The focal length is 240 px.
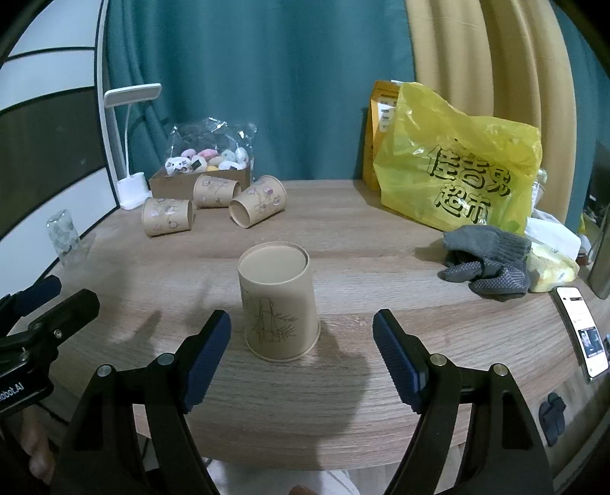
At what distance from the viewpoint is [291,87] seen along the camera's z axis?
476 millimetres

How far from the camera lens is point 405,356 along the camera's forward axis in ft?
0.245

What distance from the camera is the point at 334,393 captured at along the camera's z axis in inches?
6.25

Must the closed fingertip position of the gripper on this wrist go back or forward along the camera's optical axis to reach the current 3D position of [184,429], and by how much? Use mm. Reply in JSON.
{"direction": "back", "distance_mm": 85}

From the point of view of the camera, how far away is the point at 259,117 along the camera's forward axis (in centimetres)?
52.6

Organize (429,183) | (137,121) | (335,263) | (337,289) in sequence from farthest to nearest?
(137,121)
(429,183)
(335,263)
(337,289)

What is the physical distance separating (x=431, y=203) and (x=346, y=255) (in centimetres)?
18.8

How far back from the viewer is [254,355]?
0.623 feet

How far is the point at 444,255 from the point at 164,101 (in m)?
0.728

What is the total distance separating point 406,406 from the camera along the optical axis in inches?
5.55

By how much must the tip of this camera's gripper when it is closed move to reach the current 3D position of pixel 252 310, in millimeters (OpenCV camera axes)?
(-36, 7, 36)

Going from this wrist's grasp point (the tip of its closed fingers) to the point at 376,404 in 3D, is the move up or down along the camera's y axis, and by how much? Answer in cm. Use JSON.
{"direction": "down", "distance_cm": 8.3}

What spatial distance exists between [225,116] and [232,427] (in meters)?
0.623

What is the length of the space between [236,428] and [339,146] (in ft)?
1.917

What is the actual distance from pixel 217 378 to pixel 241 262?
0.103 metres

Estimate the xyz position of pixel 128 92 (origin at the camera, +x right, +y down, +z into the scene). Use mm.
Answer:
(-394, -359, 332)

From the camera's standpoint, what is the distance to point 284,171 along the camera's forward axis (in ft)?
1.997

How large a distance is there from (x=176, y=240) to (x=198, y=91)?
401 mm

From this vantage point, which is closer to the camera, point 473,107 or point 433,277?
point 433,277

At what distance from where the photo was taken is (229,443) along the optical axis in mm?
121

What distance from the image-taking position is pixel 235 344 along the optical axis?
0.657 feet

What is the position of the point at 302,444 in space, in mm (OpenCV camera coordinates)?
(1, 137, 123)

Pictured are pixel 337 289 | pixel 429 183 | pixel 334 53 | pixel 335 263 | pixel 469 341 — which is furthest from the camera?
pixel 334 53

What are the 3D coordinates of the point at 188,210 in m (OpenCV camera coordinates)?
(-0.194, -0.068, 0.365)

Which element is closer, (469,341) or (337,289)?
(469,341)

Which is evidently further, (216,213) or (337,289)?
(216,213)

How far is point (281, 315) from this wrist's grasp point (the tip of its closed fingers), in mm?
38
